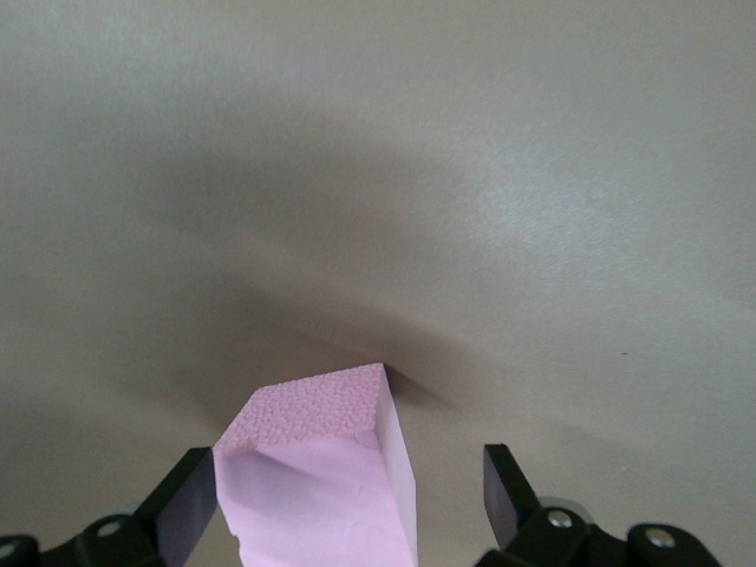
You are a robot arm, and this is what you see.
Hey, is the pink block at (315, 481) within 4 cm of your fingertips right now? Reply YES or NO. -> YES
